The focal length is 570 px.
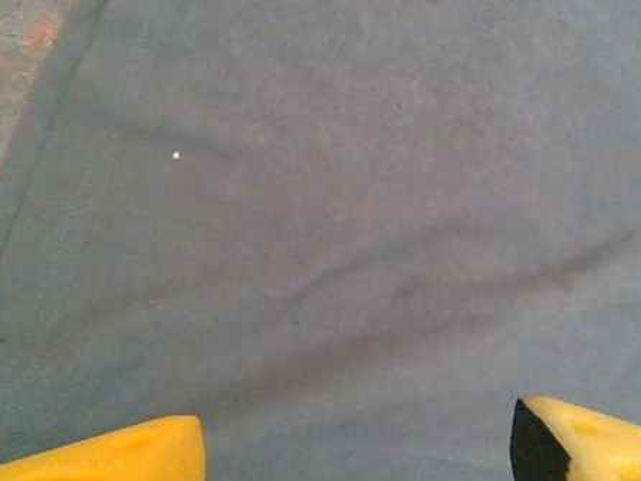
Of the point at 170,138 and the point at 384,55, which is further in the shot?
the point at 384,55

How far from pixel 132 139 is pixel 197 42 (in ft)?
0.149

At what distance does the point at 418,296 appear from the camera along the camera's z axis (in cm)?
22.6

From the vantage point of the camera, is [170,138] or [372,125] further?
[372,125]

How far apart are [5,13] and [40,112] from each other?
0.118 feet

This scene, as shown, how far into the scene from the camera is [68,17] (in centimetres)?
19.8

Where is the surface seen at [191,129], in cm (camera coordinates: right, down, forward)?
(-4.6, -4.0, 20.6)

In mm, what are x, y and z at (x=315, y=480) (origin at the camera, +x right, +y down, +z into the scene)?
(-2, 85, 203)

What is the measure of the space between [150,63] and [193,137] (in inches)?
1.20

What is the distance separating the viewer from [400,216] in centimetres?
22.9

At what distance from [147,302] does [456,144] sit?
141 mm

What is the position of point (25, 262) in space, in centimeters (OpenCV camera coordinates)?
(-9.3, 0.7, 18.3)

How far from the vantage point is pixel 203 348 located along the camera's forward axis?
7.77 inches

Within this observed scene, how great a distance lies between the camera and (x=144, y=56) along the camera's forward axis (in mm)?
204

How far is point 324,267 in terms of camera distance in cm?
21.5

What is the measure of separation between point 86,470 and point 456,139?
204 millimetres

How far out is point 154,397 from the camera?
0.190 meters

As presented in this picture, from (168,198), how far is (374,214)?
0.258 ft

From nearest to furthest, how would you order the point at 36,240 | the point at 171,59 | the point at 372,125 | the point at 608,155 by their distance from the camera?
1. the point at 36,240
2. the point at 171,59
3. the point at 372,125
4. the point at 608,155

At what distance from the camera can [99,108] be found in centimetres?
19.7

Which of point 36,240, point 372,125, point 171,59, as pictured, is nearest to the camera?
point 36,240

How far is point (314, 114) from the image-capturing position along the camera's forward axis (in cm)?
22.2

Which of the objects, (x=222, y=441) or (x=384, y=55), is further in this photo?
(x=384, y=55)
